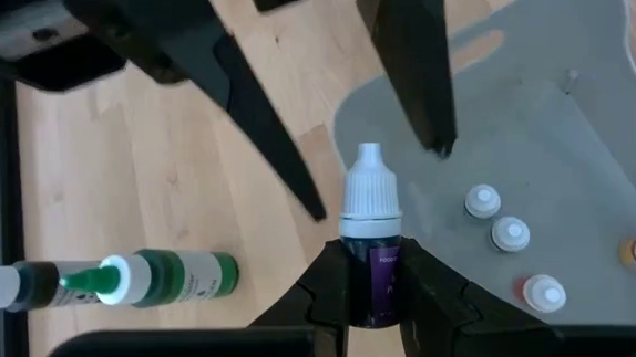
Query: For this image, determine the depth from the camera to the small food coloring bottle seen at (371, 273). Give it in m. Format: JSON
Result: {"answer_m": 0.091}
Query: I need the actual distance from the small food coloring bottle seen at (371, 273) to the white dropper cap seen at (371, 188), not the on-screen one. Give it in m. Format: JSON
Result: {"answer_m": 0.022}
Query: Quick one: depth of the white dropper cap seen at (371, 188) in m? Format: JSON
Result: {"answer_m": 0.096}
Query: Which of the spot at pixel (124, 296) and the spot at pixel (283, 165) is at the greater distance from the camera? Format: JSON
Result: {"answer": "spot at pixel (124, 296)"}
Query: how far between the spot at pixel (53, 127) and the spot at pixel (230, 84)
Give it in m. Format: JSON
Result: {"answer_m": 0.408}
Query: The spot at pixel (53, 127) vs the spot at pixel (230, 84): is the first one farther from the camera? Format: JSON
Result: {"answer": true}
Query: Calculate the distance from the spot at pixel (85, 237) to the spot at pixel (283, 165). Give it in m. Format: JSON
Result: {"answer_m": 0.334}
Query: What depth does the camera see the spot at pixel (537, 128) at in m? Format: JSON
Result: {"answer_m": 0.211}
